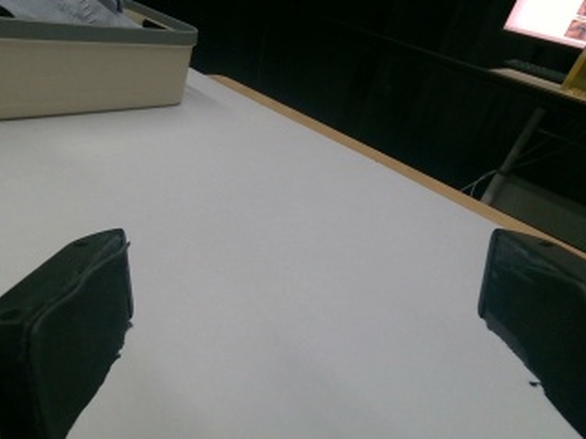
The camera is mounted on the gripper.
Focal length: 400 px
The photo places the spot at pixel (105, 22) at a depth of 428 millimetres.
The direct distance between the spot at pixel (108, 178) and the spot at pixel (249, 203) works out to 116 millimetres.
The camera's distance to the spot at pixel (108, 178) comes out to 313 millimetres.
